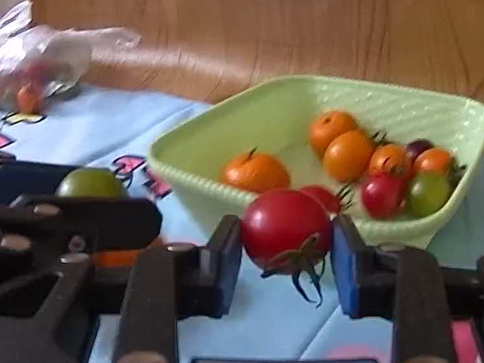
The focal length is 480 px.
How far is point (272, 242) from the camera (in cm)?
13.7
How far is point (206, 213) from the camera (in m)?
0.249
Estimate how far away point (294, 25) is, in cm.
45.3
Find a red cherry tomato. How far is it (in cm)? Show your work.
Location: (383, 189)
Edges: (360, 195), (403, 195)
Size in the image = 403 - 360 = 43 px
Physical size ≈ 2.5 cm
Depth = focal length · physical size / size in the image = 480 · 2.5 / 43 = 27.9 cm
